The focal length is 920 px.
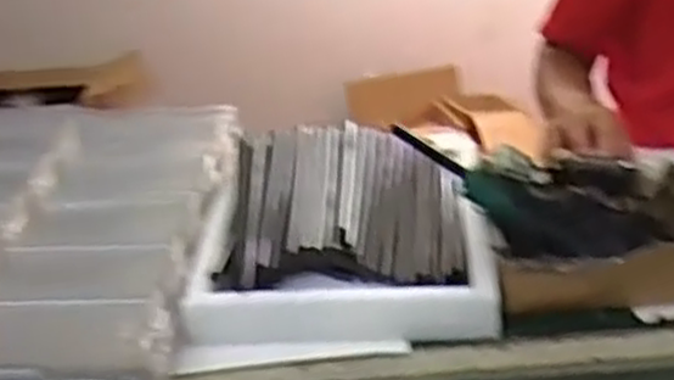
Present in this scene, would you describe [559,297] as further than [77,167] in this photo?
No

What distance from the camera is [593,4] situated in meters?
1.262

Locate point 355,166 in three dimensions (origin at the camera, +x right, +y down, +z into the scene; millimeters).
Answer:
(21, -26, 1037)

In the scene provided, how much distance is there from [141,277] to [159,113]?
1.571 feet

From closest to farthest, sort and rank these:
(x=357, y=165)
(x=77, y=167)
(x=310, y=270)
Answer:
(x=310, y=270) < (x=357, y=165) < (x=77, y=167)

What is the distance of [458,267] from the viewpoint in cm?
86.0

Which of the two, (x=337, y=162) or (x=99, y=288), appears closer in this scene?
(x=99, y=288)

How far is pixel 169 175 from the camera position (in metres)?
1.224

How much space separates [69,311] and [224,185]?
281 mm

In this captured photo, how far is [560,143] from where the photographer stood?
1.043 meters

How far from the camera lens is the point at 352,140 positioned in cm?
109.4

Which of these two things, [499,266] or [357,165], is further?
[357,165]

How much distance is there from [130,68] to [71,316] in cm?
178.6

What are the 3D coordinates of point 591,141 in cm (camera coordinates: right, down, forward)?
(28.5, -5.3, 103.0)

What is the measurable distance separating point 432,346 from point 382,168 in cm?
28.2

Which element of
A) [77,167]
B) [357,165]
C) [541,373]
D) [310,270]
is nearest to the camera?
[541,373]

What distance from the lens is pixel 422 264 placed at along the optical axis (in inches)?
34.20

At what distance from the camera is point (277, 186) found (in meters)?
0.989

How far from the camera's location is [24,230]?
98.8cm

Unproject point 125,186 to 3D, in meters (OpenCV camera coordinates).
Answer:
(-0.277, -0.004, 1.206)

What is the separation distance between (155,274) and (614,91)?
77.8cm

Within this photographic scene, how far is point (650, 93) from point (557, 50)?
0.142 metres

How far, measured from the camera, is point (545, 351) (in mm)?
795
